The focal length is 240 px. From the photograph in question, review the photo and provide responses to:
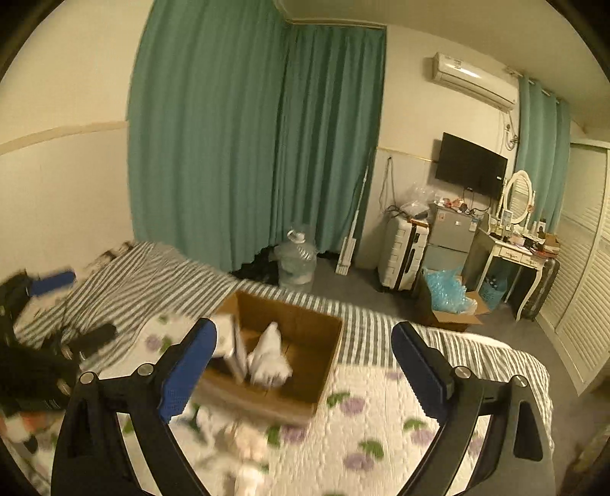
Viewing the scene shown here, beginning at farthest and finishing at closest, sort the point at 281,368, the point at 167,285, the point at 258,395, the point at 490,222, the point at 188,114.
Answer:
the point at 490,222 → the point at 188,114 → the point at 167,285 → the point at 281,368 → the point at 258,395

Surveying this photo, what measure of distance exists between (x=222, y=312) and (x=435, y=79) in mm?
2093

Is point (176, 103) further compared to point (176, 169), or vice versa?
point (176, 169)

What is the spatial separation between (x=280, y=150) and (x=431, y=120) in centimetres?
129.5

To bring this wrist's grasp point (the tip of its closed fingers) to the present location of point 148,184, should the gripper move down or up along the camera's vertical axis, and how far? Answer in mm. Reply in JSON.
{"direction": "up", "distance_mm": 332}

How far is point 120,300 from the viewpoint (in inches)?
18.32

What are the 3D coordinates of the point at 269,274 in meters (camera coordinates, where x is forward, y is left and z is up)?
(1.929, 0.281, -0.137)

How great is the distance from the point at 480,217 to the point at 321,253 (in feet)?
5.168

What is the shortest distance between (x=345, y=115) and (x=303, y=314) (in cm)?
180.2

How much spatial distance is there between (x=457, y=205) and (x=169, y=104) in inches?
78.45

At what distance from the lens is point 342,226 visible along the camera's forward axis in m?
2.166

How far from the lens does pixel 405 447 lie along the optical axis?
0.860ft

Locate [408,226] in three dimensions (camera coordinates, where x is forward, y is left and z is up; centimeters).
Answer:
(164.7, -78.9, 23.1)

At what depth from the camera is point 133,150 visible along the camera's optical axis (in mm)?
639

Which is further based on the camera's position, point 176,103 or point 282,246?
point 282,246

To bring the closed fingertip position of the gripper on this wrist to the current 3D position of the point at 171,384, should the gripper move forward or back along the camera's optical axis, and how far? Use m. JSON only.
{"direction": "back", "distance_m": 0.064}

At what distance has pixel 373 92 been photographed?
1.510m

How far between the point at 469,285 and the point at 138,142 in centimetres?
258.0

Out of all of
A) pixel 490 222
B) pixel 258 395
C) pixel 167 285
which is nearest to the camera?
pixel 258 395

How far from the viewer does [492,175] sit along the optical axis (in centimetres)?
142.1

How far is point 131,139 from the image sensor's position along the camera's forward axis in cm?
60.7

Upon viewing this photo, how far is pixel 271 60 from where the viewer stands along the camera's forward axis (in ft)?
4.219

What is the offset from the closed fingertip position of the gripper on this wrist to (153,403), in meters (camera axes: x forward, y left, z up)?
(-0.076, 0.049, -0.010)

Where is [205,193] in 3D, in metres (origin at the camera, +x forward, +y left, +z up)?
(1.173, 0.537, 0.350)

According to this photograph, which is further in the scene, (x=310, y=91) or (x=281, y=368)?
(x=310, y=91)

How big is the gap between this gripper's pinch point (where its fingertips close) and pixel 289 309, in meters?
0.319

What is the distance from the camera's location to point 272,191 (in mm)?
2060
